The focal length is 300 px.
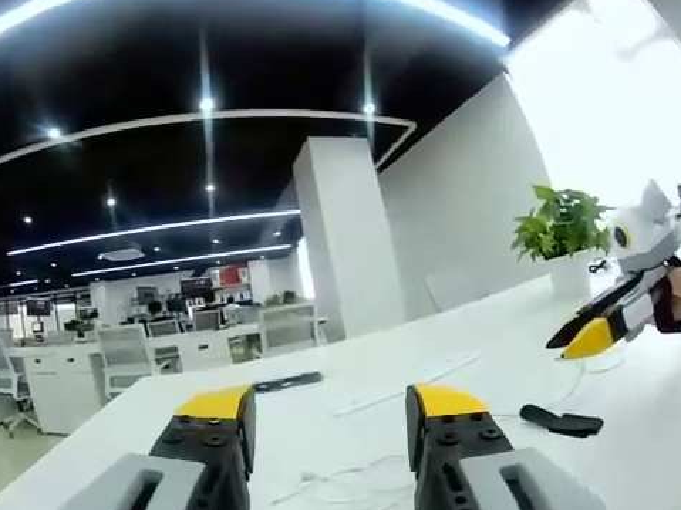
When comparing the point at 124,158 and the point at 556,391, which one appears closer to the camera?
the point at 556,391

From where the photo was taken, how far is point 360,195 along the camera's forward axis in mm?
2914

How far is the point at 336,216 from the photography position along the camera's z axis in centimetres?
277.3

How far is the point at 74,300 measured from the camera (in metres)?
3.777

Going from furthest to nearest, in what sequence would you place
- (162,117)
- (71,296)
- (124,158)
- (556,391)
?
(71,296) > (124,158) > (162,117) > (556,391)

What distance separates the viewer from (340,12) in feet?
5.254

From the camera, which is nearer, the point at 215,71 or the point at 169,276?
the point at 215,71

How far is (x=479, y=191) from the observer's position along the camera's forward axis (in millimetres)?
2540

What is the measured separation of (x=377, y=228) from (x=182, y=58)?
7.614ft

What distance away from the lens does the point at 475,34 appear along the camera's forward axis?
1.787m

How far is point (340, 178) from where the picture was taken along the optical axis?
2.882 meters

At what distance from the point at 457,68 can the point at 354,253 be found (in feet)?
6.623

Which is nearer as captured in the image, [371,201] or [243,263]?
[371,201]

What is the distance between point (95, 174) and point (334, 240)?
3.023 metres

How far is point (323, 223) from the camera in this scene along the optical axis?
2.740 meters

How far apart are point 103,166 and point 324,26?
2.893m

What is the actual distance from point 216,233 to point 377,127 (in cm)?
313.5

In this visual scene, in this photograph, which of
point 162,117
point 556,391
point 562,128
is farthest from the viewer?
point 162,117

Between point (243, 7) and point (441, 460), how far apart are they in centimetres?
226.8

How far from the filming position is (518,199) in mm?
2177

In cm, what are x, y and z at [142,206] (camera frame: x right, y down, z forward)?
(-285.4, -69.6, 362.8)

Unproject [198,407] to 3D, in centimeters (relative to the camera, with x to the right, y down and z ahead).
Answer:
(-4.9, 5.3, 8.6)

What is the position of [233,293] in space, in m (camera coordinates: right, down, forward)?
(-1.712, 0.626, 4.600)
